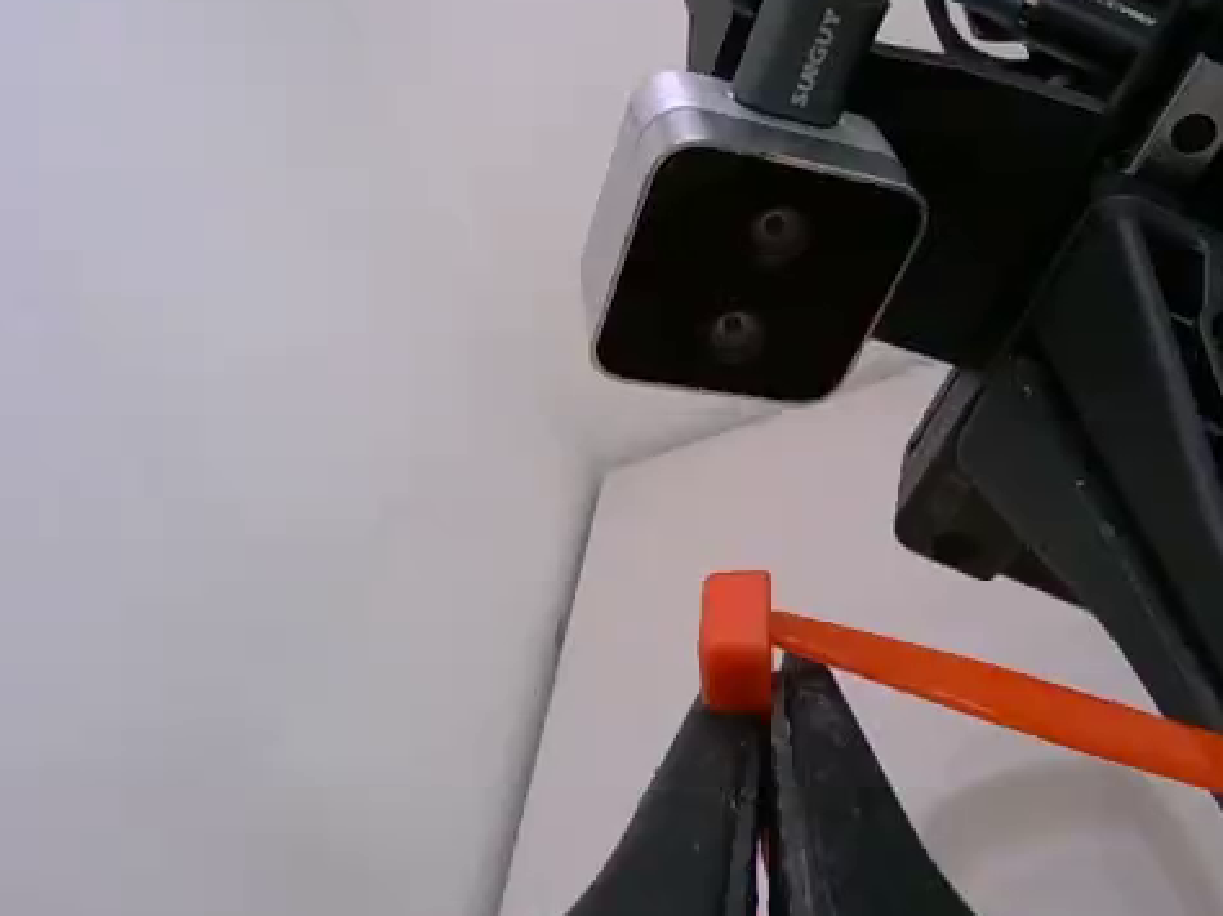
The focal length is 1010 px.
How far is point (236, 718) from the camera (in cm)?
48.1
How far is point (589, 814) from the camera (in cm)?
64.3
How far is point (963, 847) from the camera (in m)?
0.51
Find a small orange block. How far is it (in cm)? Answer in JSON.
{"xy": [736, 661], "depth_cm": 7.6}
